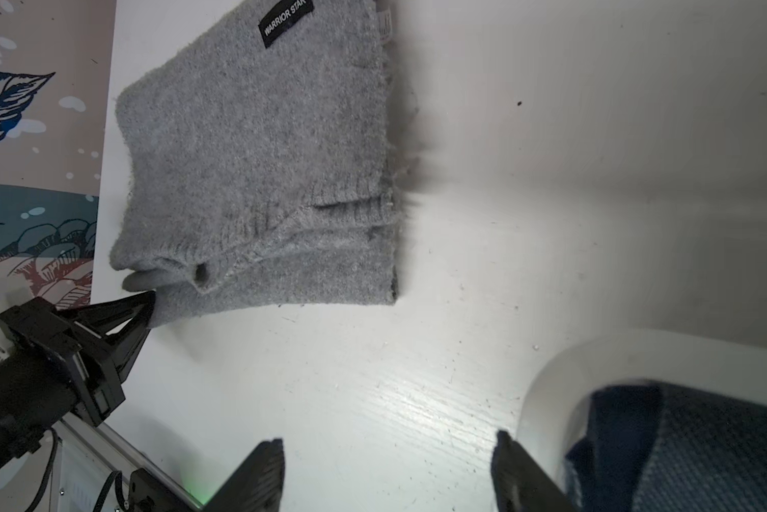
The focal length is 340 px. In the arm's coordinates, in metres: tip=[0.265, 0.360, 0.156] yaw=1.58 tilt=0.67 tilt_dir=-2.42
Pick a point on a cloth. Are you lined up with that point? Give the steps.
Cloth: at (252, 126)
Where the gripper would land if it went straight down: (487, 352)
Error right in the image ~ -0.163 m
Error up in the image ~ 0.151 m
Image right, in the arm's axes = (cos(yaw), sin(yaw)) = (cos(1.58), sin(1.58)) = (-0.009, 1.000)
Image up, in the arm's axes = (-sin(yaw), cos(yaw)) = (-1.000, -0.009)
Move = error right * image right + error up * image up = -0.163 * (-0.009, 1.000) + 0.151 * (-1.000, -0.009) = (-0.150, -0.164) m
Goal = tip + move = (0.265, 0.360) + (-0.150, -0.164) = (0.115, 0.196) m
Distance to move = sqrt((-0.150)**2 + (-0.164)**2) = 0.222 m
Lined up (within 0.02 m)? 0.222 >= 0.02, so no
